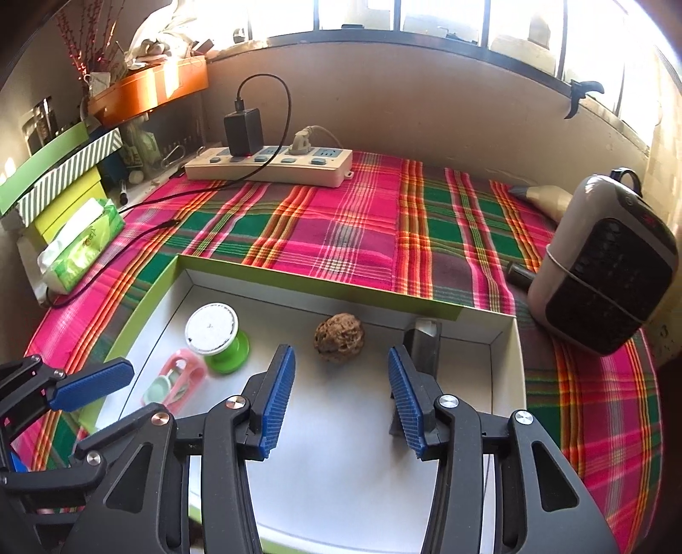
[request] What's the z-distance of the point at (406, 82) from the camera?
A) 5.8 inches
B) 12.2 inches
[reply] B
[request] Give me the range from the camera to the point at (509, 284).
A) 4.6 inches
B) 13.8 inches
C) 7.9 inches
D) 23.8 inches
[reply] C
[request] Say the depth of the point at (190, 475).
A) 14.7 inches
B) 9.6 inches
C) 6.2 inches
D) 4.1 inches
[reply] D
[request] How far does the point at (295, 477) lie from the point of view of this shot?
A) 0.6 inches
B) 2.3 inches
C) 1.2 inches
D) 4.3 inches
[reply] D
[request] Next, the distance between the point at (365, 489) and the point at (406, 82).
A) 19.0 inches
B) 12.9 inches
C) 8.8 inches
[reply] A
[request] Please compare the point at (365, 489) and the point at (553, 370) and say which is nearer to the camera.
A) the point at (365, 489)
B) the point at (553, 370)
[reply] A
[request] How far is the point at (411, 382) from me, looking through this camera?
A) 5.3 inches
B) 3.4 inches
[reply] B
